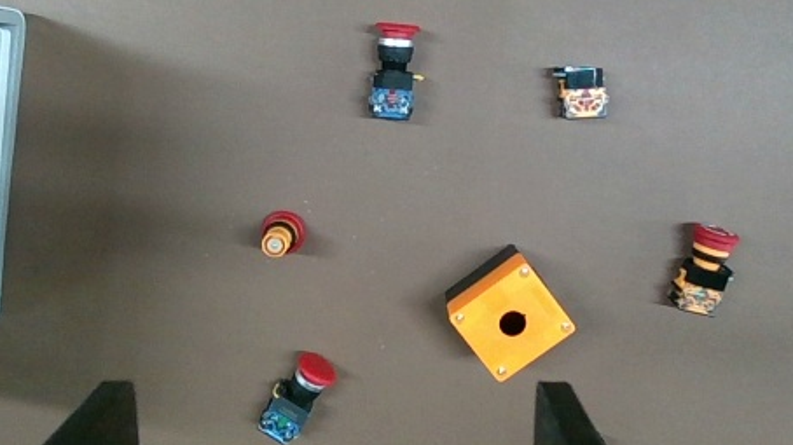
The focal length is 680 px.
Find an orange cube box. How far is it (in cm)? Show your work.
Position in the image: (502, 306)
Endpoints: (474, 272), (538, 357)
Size in pixels = sqrt((538 - 474)^2 + (357 - 272)^2) = 106 px
True size: about 8.7 cm
Depth = focal length * true size / size in pixels = 680 * 8.7 / 106 = 55.8 cm
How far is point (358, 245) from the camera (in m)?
0.601
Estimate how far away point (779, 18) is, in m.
0.568
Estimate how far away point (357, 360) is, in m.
0.618
